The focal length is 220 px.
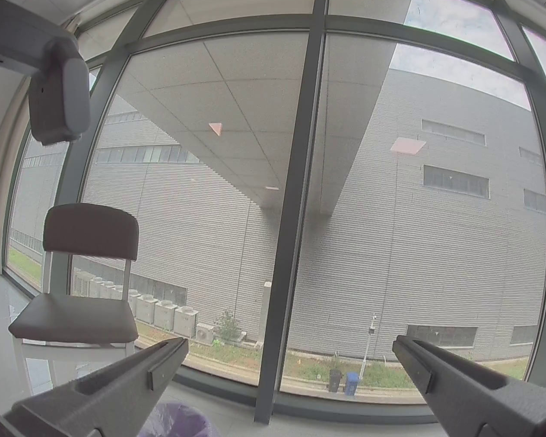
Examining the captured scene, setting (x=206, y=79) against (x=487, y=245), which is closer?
(x=487, y=245)

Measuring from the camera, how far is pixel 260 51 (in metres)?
1.098

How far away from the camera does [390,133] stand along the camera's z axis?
89.8 centimetres

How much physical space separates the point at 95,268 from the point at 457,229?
1918 mm

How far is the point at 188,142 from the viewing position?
1.106 metres

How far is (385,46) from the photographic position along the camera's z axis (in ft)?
3.161

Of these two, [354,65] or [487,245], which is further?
[354,65]

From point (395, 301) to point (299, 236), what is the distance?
48.8cm

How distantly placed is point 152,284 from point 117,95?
1349 millimetres

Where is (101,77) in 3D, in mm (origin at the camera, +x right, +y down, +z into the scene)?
(-1233, -1014, 1225)

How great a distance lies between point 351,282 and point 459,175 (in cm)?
69.5

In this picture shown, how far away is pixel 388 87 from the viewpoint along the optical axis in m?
0.929

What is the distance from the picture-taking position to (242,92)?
3.536 ft

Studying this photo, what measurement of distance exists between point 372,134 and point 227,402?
53.32 inches

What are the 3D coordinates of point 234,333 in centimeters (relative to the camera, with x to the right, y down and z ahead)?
(-17.7, 50.7, 92.5)

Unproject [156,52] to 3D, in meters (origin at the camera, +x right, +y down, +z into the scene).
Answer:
(-0.847, -1.193, 1.305)

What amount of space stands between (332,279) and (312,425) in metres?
0.627

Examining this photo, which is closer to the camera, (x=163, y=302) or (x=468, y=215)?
(x=468, y=215)

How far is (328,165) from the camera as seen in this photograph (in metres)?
0.935

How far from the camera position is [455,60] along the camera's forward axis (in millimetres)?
872

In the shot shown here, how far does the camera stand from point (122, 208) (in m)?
1.155
